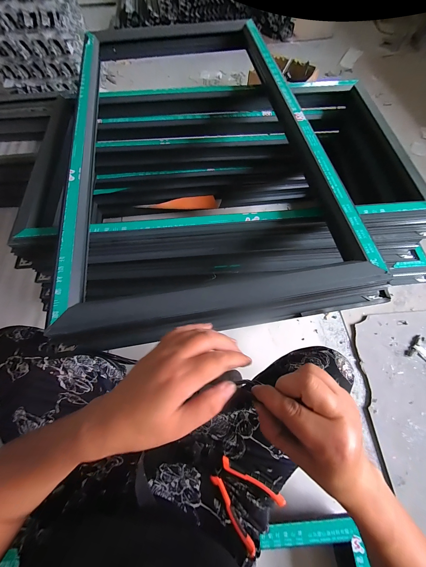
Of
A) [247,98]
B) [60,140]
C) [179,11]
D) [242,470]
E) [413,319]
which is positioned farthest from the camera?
[179,11]

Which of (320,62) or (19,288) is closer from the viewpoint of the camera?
(19,288)

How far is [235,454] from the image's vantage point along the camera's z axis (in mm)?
403

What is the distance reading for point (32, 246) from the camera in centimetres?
46.9

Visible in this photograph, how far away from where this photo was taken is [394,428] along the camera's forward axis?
75.2cm

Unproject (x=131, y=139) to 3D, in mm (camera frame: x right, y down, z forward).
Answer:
(-264, -469, 700)

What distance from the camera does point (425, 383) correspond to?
0.816 meters

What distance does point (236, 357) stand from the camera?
0.708ft

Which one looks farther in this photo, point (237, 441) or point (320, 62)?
point (320, 62)

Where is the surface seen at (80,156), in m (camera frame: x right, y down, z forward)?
(-0.272, -0.261, 0.442)

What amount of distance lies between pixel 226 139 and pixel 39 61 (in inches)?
52.32

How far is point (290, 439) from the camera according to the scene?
0.657ft

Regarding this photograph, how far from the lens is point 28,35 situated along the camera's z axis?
1120 mm

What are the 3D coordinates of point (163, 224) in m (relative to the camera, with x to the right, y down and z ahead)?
(-0.104, -0.124, 0.450)

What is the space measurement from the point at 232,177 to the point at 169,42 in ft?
1.569

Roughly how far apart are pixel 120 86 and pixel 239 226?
2.034 metres

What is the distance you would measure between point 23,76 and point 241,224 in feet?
5.893

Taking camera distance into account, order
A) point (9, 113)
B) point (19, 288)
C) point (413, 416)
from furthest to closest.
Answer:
point (9, 113) > point (19, 288) > point (413, 416)

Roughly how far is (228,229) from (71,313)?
1.082 feet

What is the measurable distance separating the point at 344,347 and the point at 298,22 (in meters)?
2.668

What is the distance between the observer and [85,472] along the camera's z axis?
384 millimetres

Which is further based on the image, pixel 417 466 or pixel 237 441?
pixel 417 466

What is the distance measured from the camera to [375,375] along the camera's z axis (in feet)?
2.687
